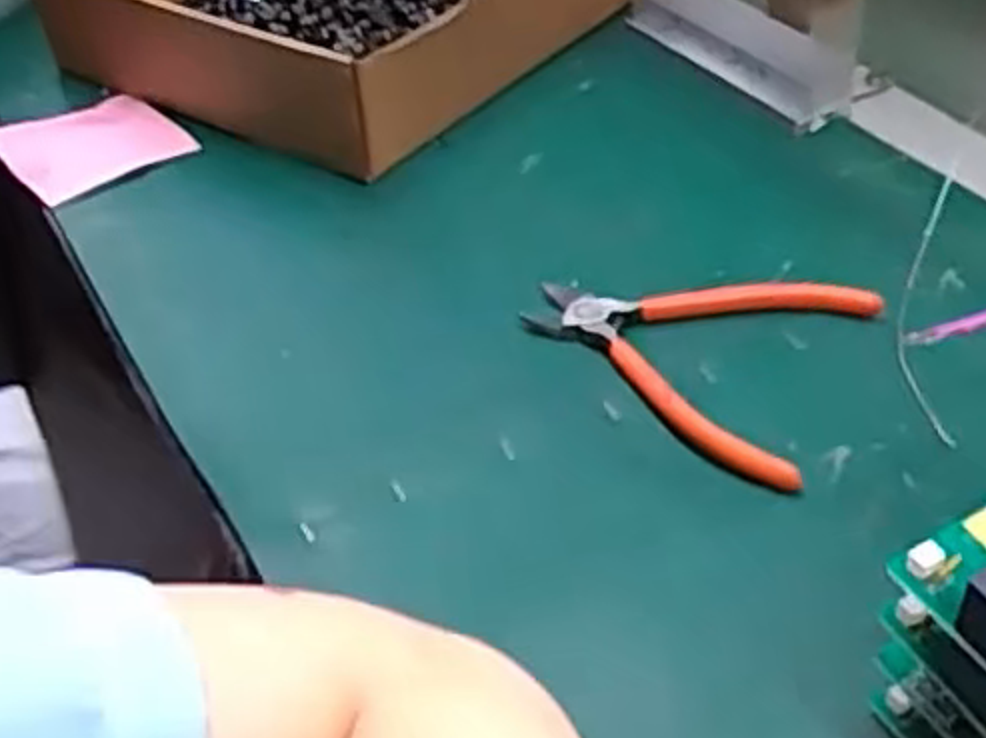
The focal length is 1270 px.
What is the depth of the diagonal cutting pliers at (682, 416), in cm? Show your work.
Edges: (519, 316), (881, 314)
Real span across the view ≈ 15.2 cm
Apparent span = √((881 − 519)² + (316 − 314)²) = 362 px
Depth = focal length × real span / apparent span = 1270 × 15.2 / 362 = 53.3 cm
